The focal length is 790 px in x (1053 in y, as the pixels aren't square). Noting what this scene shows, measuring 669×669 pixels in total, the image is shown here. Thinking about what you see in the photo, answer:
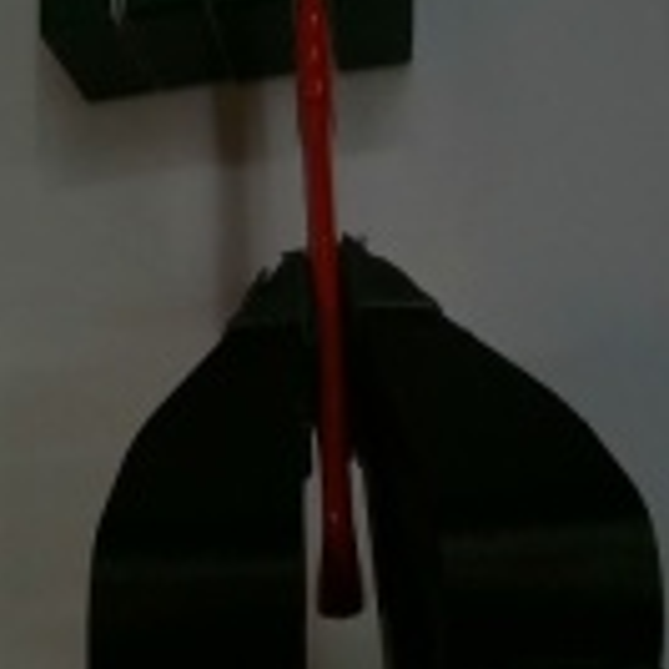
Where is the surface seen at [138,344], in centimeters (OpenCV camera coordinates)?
(-5.7, 0.2, 22.7)

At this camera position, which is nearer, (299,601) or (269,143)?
(299,601)

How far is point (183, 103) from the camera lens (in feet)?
0.780

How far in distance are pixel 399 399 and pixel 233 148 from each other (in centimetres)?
15.4

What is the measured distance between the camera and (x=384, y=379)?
0.099 meters

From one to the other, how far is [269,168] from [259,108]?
0.050ft

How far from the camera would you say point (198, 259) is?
0.755 feet

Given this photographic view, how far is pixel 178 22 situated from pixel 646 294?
14.1cm

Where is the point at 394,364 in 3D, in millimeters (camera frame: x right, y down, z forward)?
(7, 3, 101)

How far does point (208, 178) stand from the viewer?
0.234 m

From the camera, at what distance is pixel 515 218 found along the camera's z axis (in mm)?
229

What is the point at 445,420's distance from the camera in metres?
0.090

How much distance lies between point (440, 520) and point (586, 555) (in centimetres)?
1.3

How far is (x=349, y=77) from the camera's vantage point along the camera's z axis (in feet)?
0.776

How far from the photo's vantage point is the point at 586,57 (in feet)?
0.772

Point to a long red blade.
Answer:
(304,42)

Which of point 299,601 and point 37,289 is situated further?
point 37,289
